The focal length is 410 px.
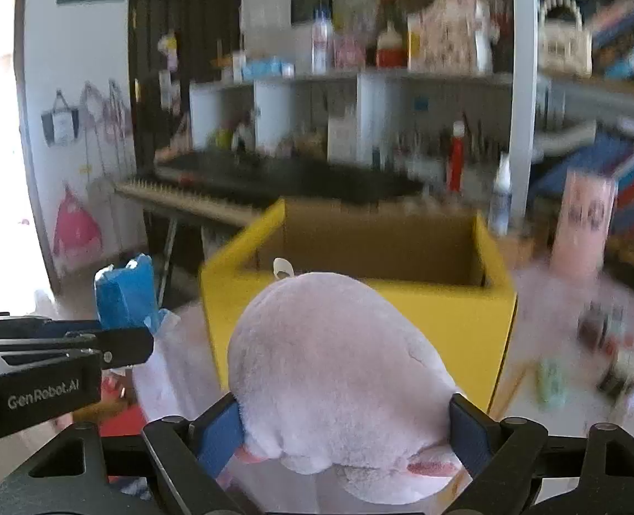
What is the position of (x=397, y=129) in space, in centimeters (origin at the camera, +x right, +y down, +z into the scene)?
(20.8, -34.2, 105.1)

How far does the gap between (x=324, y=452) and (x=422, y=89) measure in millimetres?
1103

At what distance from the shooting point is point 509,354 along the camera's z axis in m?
0.385

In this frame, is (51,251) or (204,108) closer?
(204,108)

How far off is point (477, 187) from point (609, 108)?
366 mm

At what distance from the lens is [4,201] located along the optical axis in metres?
2.065

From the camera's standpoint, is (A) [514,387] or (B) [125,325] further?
(A) [514,387]

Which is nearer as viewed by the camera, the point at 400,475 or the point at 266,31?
the point at 400,475

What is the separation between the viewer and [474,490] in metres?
0.058

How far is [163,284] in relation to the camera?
1371mm

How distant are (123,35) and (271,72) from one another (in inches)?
65.00

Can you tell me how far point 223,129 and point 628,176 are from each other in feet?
4.230

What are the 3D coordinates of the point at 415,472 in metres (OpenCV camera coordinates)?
(0.030, 0.065, 0.112)

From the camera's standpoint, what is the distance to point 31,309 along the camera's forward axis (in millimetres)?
1998

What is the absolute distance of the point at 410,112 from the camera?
1.074m

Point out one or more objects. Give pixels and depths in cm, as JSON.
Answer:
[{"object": "pink plush toy", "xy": [341, 371], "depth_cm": 11.8}]

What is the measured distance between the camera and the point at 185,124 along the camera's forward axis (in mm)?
1866

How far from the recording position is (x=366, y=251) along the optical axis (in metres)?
0.487
